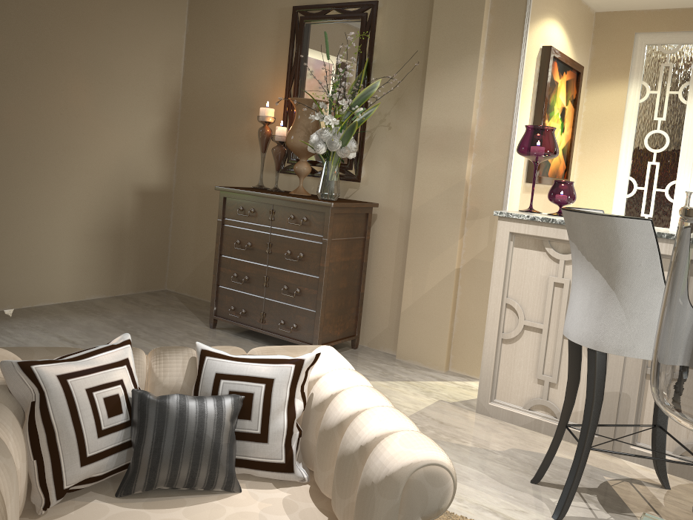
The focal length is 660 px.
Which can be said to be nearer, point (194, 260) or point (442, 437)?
point (442, 437)

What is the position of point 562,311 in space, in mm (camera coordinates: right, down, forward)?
(867, 207, 2643)

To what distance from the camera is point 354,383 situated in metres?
1.43

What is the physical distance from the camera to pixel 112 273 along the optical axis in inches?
168

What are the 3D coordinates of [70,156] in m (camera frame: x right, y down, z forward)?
(-1.64, -0.62, 3.88)

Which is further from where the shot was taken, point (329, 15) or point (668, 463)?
point (329, 15)

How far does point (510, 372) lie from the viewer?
2.80 metres

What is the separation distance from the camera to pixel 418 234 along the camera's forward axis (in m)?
3.41

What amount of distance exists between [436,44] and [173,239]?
7.63 feet

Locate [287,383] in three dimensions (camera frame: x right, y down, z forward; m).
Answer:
(-0.12, 0.26, 1.39)

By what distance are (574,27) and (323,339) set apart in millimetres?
2229

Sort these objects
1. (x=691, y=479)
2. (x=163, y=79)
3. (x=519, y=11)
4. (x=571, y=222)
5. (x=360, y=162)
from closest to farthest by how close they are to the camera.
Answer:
1. (x=571, y=222)
2. (x=691, y=479)
3. (x=519, y=11)
4. (x=360, y=162)
5. (x=163, y=79)

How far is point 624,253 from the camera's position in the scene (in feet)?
6.19

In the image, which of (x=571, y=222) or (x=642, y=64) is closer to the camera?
(x=571, y=222)

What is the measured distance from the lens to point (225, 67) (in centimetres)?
420

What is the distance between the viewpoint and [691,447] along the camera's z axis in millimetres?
2411

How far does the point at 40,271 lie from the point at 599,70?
11.6 feet

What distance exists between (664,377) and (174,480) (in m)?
0.87

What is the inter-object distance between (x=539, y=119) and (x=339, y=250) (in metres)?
1.21

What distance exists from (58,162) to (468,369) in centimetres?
260

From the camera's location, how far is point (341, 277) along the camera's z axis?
3.43 metres

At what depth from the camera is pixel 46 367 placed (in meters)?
1.21

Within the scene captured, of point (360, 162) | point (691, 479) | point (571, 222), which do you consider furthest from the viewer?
point (360, 162)
